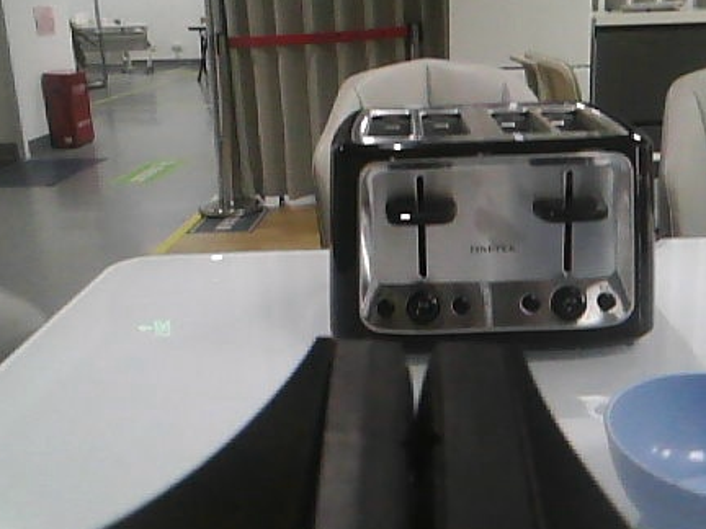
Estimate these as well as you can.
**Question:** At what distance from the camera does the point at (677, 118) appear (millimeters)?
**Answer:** 1309 mm

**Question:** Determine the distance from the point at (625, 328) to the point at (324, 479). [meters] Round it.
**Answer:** 0.59 m

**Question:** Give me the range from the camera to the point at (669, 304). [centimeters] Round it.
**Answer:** 74 cm

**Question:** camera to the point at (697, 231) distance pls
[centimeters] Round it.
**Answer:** 127 cm

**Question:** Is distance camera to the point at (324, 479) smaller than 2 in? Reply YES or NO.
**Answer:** NO

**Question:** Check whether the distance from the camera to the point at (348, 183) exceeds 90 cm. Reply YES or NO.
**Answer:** NO

